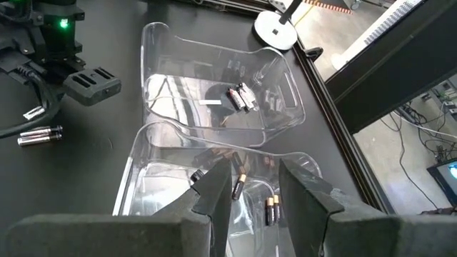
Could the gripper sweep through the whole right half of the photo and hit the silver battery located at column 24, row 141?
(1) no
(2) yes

1

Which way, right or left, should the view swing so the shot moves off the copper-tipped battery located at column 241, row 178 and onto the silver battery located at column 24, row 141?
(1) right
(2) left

2

